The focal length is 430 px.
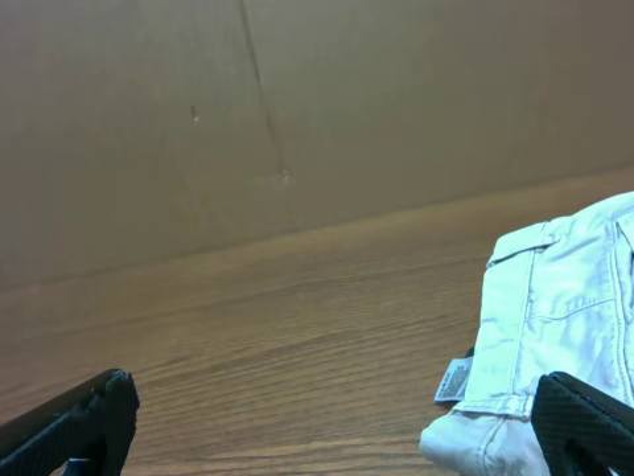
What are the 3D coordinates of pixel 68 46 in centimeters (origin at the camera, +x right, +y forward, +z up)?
(-32.9, 57.5, 25.3)

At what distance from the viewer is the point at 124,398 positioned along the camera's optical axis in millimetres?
92

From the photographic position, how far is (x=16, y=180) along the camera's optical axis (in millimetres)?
656

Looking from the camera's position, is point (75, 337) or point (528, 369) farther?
point (75, 337)

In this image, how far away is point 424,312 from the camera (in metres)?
0.406

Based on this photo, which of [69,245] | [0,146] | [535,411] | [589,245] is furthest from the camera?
[69,245]

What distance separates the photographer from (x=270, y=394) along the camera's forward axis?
0.362 m

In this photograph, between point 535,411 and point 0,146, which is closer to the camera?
point 535,411

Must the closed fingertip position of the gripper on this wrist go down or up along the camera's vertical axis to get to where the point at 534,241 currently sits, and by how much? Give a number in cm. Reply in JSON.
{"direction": "up", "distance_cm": 3.2}

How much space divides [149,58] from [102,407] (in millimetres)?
587

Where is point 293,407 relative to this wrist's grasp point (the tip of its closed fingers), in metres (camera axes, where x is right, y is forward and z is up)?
(-0.022, 0.247, -0.101)

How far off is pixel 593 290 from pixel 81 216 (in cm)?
68.1

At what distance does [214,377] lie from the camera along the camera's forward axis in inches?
15.78

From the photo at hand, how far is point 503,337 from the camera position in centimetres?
26.0

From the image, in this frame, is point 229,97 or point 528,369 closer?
point 528,369

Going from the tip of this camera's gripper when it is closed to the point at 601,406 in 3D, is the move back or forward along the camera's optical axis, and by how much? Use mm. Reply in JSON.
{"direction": "back", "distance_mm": 24}

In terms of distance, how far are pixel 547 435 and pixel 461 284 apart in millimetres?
355

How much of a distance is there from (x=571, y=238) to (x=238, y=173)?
456 mm

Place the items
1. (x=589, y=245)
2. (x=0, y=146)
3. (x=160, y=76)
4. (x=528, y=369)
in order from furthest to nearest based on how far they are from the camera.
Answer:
(x=0, y=146), (x=160, y=76), (x=589, y=245), (x=528, y=369)

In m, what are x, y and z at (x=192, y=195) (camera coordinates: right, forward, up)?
(-0.185, 0.645, 0.064)

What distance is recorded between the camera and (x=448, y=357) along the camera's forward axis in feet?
1.133

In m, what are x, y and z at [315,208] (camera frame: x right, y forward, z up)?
(-0.002, 0.638, 0.044)

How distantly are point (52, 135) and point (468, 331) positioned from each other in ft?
2.016

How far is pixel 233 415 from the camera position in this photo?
0.352m

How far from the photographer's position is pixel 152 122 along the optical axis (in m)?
0.606

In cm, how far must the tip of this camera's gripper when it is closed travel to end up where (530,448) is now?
14.2

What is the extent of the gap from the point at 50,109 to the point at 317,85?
0.376 meters
